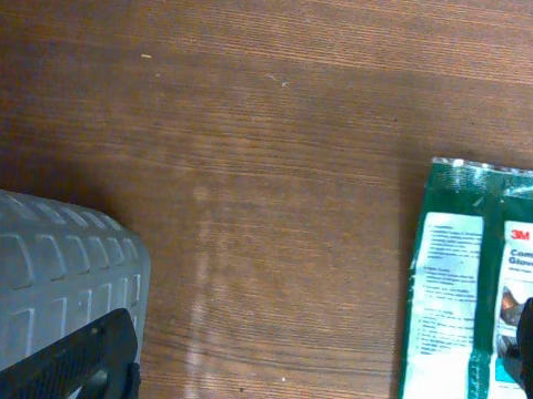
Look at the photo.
With the gripper as reference, the packet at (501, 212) sits to the right.
The approach depth from the fingertips to the packet is about 19.3 centimeters.
